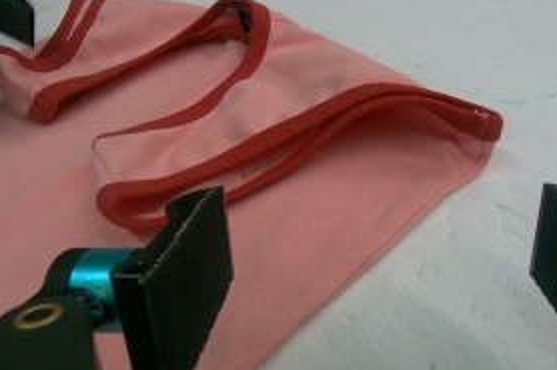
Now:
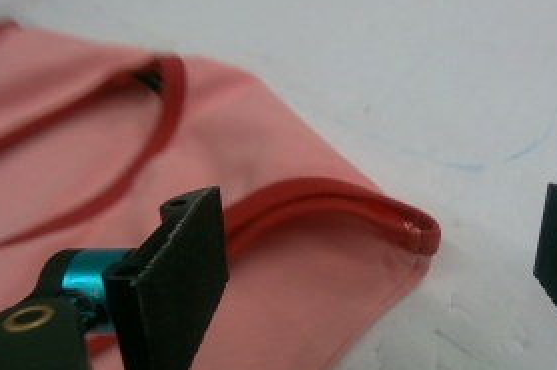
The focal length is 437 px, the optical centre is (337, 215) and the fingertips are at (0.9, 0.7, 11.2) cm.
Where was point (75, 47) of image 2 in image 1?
[174, 5]
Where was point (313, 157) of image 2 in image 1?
[388, 74]
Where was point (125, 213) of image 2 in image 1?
[218, 117]
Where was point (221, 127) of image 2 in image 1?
[302, 58]
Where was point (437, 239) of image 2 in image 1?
[501, 128]
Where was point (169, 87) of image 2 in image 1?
[255, 28]
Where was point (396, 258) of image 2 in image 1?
[463, 145]
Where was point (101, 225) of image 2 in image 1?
[193, 127]
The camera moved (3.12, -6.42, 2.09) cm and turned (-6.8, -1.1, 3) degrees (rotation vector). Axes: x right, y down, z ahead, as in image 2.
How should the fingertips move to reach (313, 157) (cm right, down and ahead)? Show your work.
Match in image 1: (388, 74)
Lens distortion: small
Corrected for the turn = (388, 74) rotated by (6.8, 1.1, -3) degrees = (390, 11)
Shift in y = 11 − 157 = -146 px
Pixels from centre = 11 − 215 = -204 px
Depth = (focal length × move down − pixels from centre × move ahead) ÷ shift = (437 × (-6.42) − (-204) × 2.09) ÷ (-146) = (-2805.54 − (-426.36)) ÷ (-146) = -2379.18 ÷ (-146) = 16.3 cm
Right of the camera = (x − centre x) × depth ÷ focal length = (313 − 337) × 16.3 ÷ 437 = -0.9 cm
Down from the camera = (y − centre y) × depth ÷ focal length = (157 − 215) × 16.3 ÷ 437 = -2.2 cm
From the fingertips = (right, down, depth) − fingertips = (-0.9, -2.2, 16.3) − (0.9, 0.7, 11.2) = (-1.8, -2.9, 5.1) cm
If I closed now, would that point be between the fingertips? no
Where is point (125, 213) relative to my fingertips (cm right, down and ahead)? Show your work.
Match in image 1: (218, 117)
Lens distortion: small
Corrected for the turn = (218, 117) rotated by (6.8, 1.1, -3) degrees = (217, 68)
Shift in y = 68 − 213 = -145 px
Pixels from centre = 68 − 215 = -147 px
Depth = (focal length × move down − pixels from centre × move ahead) ÷ shift = (437 × (-6.42) − (-147) × 2.09) ÷ (-145) = (-2805.54 − (-307.23)) ÷ (-145) = -2498.31 ÷ (-145) = 17.2 cm
Right of the camera = (x − centre x) × depth ÷ focal length = (125 − 337) × 17.2 ÷ 437 = -8.3 cm
Down from the camera = (y − centre y) × depth ÷ focal length = (213 − 215) × 17.2 ÷ 437 = -0.1 cm
From the fingertips = (right, down, depth) − fingertips = (-8.3, -0.1, 17.2) − (0.9, 0.7, 11.2) = (-9.2, -0.8, 6.0) cm
If I closed now, would that point be between the fingertips? no
